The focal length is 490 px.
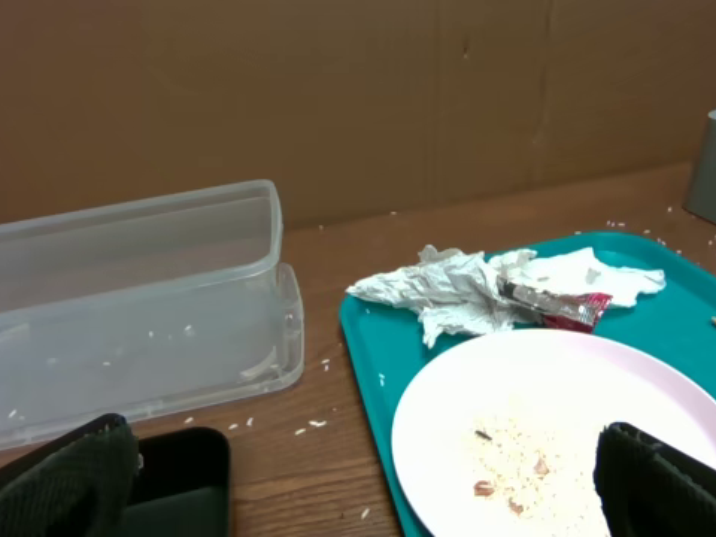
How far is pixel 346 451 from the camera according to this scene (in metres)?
0.305

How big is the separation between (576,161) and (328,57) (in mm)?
349

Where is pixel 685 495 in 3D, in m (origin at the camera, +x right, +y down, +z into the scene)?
(0.048, 0.033, 0.069)

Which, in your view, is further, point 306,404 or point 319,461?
point 306,404

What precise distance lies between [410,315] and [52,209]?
438 mm

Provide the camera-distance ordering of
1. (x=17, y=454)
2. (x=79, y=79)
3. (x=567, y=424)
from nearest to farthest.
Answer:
1. (x=567, y=424)
2. (x=17, y=454)
3. (x=79, y=79)

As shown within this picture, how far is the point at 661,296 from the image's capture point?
1.298 feet

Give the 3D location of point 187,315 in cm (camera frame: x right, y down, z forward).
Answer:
(-11.3, 3.1, 32.3)

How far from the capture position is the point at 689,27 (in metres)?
0.575

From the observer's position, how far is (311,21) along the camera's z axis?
509 mm

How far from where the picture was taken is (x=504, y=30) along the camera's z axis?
0.543 metres

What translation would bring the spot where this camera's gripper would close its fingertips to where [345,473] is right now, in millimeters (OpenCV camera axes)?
(-8, 89, 195)

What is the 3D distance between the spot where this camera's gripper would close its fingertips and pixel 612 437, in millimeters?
47

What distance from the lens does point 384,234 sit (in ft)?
1.873

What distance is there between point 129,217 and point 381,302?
24.2 cm

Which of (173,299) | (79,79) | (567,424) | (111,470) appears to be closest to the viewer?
(111,470)

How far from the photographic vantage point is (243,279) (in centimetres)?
31.0

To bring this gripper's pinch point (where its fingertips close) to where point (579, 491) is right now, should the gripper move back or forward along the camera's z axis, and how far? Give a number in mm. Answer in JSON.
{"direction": "forward", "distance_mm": 154}

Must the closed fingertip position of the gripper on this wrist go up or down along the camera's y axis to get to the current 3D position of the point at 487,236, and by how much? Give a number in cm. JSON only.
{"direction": "up", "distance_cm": 7.0}

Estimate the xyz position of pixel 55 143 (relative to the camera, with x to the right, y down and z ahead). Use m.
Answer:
(-0.328, -0.135, 0.529)

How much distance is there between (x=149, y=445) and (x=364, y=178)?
1.335 feet

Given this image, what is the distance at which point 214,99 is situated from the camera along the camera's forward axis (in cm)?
53.1

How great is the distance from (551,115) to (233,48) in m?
0.385

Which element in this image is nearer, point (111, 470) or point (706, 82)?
point (111, 470)

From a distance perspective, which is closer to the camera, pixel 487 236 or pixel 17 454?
pixel 17 454

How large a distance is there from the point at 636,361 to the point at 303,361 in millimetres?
237

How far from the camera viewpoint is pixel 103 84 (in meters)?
0.508
